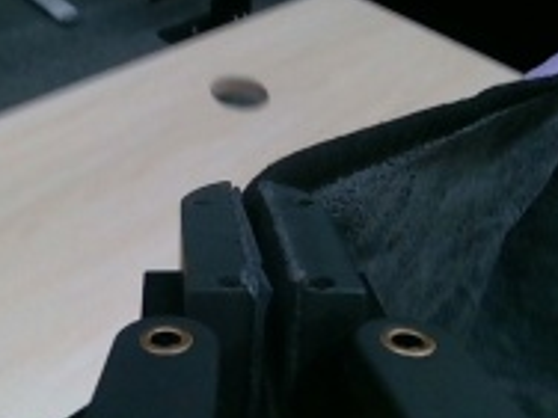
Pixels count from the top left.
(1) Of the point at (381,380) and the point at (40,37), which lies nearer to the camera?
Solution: The point at (381,380)
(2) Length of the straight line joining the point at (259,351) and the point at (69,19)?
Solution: 204.5 cm
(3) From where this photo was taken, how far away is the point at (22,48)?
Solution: 179.5 cm
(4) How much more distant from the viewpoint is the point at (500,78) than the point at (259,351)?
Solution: 55.5 cm
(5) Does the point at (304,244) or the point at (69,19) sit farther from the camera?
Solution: The point at (69,19)
